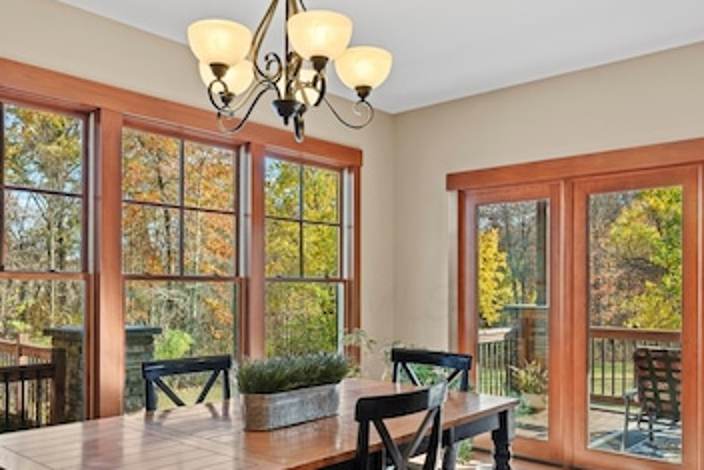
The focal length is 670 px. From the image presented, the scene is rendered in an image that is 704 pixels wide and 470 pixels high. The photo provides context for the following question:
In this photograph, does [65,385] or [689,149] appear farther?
[689,149]

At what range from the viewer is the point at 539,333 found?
475 cm

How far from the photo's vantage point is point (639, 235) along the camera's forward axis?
14.3ft

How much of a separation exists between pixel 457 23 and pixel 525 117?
124 cm

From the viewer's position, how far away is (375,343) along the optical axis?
5217 millimetres

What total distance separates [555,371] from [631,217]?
3.76 ft

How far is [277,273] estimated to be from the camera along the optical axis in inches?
182

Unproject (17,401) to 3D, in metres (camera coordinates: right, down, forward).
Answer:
(-1.69, 0.84, 3.24)

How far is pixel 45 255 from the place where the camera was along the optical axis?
11.1ft

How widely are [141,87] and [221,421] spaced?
2.14 m

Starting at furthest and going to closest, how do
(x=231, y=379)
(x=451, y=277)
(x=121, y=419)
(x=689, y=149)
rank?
(x=451, y=277), (x=689, y=149), (x=231, y=379), (x=121, y=419)

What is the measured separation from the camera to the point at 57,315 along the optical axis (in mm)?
3423

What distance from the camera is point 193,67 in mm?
4050

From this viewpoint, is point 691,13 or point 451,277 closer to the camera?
point 691,13

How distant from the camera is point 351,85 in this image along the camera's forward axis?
254 centimetres

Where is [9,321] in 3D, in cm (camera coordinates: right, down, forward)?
(-171, 43, 323)

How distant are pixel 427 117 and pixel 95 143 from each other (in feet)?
8.90

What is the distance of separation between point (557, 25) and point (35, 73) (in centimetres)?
277

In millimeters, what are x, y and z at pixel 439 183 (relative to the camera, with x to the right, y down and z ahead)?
(669, -388, 5284)

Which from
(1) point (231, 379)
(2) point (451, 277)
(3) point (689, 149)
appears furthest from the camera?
(2) point (451, 277)

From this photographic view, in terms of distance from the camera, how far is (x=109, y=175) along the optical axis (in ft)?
11.7

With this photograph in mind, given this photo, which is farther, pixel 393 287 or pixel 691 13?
pixel 393 287

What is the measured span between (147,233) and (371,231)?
2.01 meters
